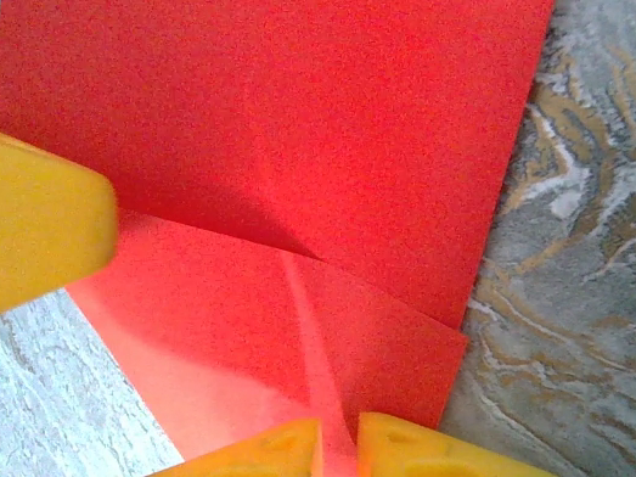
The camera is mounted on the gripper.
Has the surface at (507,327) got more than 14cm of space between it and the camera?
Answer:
no
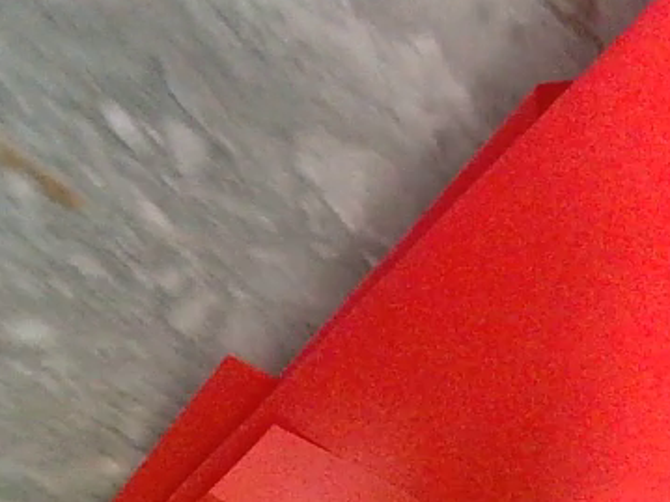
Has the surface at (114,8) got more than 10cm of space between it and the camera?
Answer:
no
